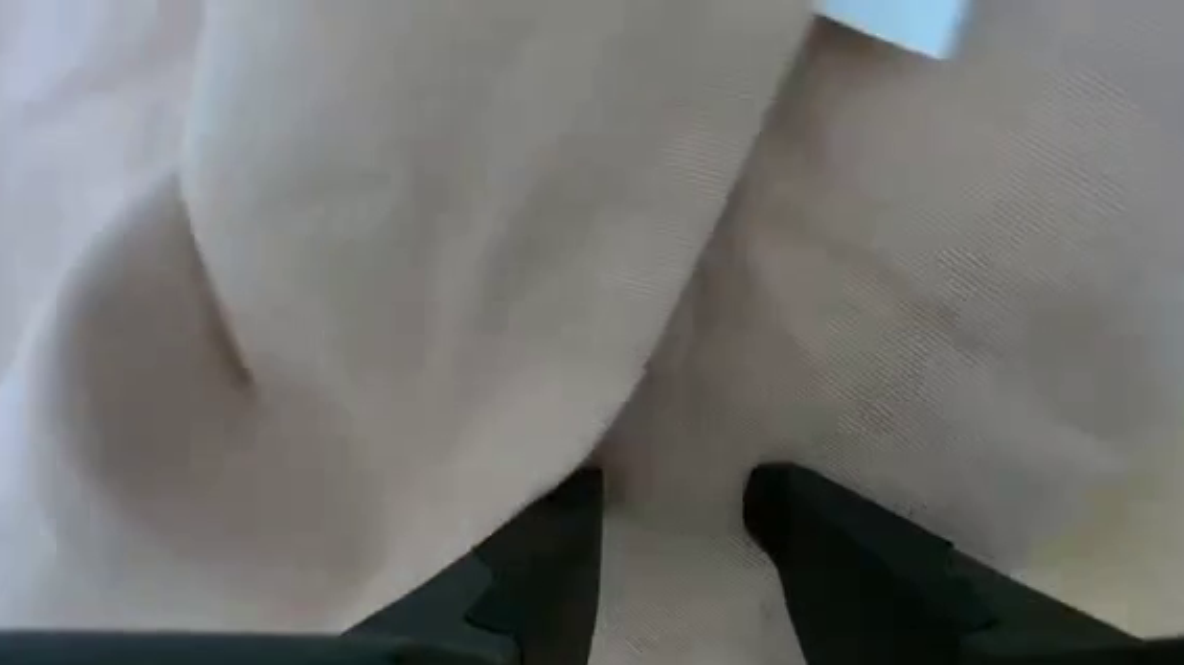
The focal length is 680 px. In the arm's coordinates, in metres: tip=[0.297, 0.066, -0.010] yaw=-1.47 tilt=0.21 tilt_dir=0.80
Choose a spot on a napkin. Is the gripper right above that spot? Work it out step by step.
Napkin: at (668, 452)
Where the gripper would land: (693, 500)
Error right in the image ≈ -0.003 m
Error up in the image ≈ 0.009 m
Image right, in the arm's axes = (cos(yaw), sin(yaw)) = (cos(-1.47), sin(-1.47)) = (0.101, -0.995)
Image up, in the arm's axes = (-sin(yaw), cos(yaw)) = (0.995, 0.101)
Move = error right * image right + error up * image up = -0.003 * (0.101, -0.995) + 0.009 * (0.995, 0.101) = (0.009, 0.004) m
Goal = tip + move = (0.297, 0.066) + (0.009, 0.004) = (0.306, 0.070) m
Length of the move = sqrt(0.009^2 + 0.004^2) = 0.010 m
Lined up (within 0.02 m)? 0.010 < 0.02, so yes
